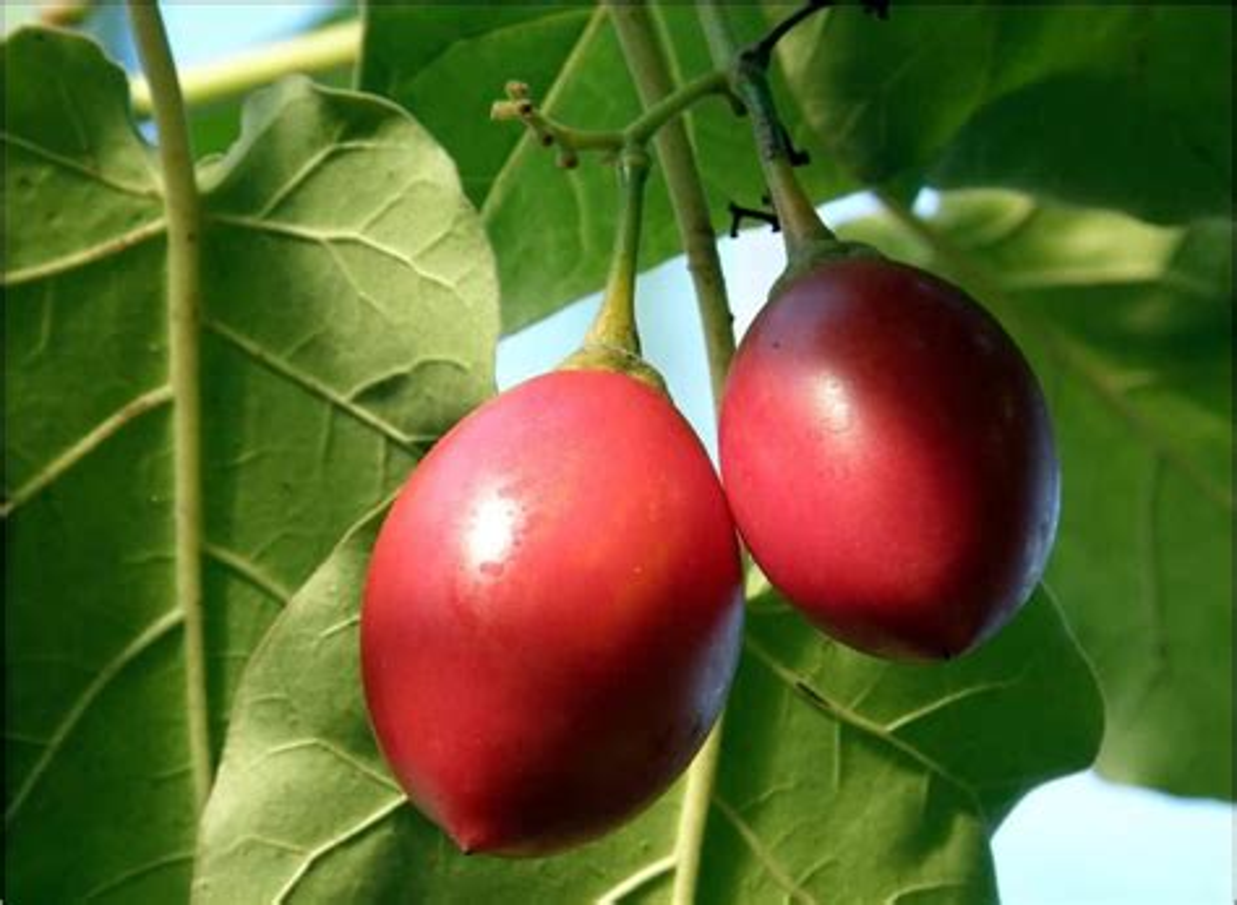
Input: Compared to 3.2 cm, is the red fruit at 554,611 wider?
Output: Yes.
Input: Depth estimate for the red fruit at 554,611, please. I need it in centimeters. Round it.
Output: 45
